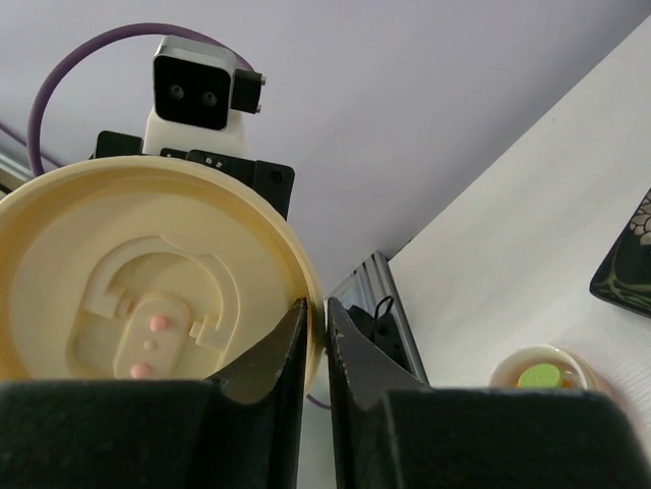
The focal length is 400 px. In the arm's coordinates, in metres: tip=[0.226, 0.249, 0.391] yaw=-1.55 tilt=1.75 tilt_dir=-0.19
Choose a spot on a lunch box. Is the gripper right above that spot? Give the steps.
Lunch box: at (153, 219)
Going straight down, the gripper lands at: (315, 302)
Error right in the image ≈ -0.014 m
Error up in the image ≈ 0.007 m
Image right, in the arm's axes = (cos(yaw), sin(yaw)) = (cos(-1.55), sin(-1.55)) = (0.021, -1.000)
Image up, in the arm's axes = (-sin(yaw), cos(yaw)) = (1.000, 0.021)
Move = error right × image right + error up × image up = -0.014 × (0.021, -1.000) + 0.007 × (1.000, 0.021) = (0.007, 0.014) m
Goal = tip + move = (0.226, 0.249) + (0.007, 0.014) = (0.233, 0.263) m
Length of the move = √(0.007² + 0.014²) = 0.016 m
Lined up (within 0.02 m)? 0.016 < 0.02, so yes
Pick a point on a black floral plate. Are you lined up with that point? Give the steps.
Black floral plate: at (629, 268)
Going straight down, the gripper lands at: (315, 302)
Error right in the image ≈ 0.110 m
Error up in the image ≈ 0.229 m
Image right, in the arm's axes = (cos(yaw), sin(yaw)) = (cos(-1.55), sin(-1.55)) = (0.021, -1.000)
Image up, in the arm's axes = (-sin(yaw), cos(yaw)) = (1.000, 0.021)
Move = error right × image right + error up × image up = 0.110 × (0.021, -1.000) + 0.229 × (1.000, 0.021) = (0.231, -0.105) m
Goal = tip + move = (0.226, 0.249) + (0.231, -0.105) = (0.457, 0.144) m
Length of the move = √(0.231² + (-0.105)²) = 0.254 m
Lined up (within 0.02 m)? 0.254 ≥ 0.02, so no
